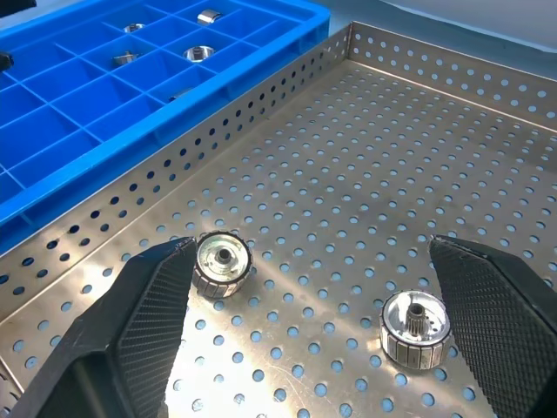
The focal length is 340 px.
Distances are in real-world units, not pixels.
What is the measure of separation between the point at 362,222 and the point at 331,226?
2.6 cm

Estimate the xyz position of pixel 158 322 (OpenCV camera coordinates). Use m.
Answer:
(-0.024, 0.024, 0.072)

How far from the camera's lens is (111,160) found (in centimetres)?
24.8

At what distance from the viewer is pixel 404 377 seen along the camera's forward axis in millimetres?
203

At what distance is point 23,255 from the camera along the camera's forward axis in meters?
0.222

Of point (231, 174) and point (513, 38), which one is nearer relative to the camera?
point (231, 174)

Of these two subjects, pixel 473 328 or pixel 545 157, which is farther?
pixel 545 157

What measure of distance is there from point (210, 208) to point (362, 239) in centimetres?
12.5

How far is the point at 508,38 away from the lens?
1.379 ft

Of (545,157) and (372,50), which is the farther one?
(372,50)

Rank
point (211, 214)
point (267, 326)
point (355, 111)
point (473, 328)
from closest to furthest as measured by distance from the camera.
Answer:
point (473, 328)
point (267, 326)
point (211, 214)
point (355, 111)

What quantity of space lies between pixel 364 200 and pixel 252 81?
152mm

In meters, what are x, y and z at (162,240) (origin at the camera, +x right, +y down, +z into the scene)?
(-0.086, 0.026, 0.267)

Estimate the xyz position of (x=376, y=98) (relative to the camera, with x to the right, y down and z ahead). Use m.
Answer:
(0.114, -0.119, 0.373)

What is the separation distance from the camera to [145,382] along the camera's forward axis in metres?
0.066

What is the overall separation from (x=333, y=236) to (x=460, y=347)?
182 millimetres

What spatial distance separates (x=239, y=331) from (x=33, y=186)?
0.165m

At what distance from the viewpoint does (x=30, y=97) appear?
327 millimetres

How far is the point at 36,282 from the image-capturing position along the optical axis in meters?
0.236

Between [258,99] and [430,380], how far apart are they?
0.268 meters

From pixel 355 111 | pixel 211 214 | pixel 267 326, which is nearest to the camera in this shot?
pixel 267 326

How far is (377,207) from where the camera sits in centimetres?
28.3

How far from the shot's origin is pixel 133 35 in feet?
1.280
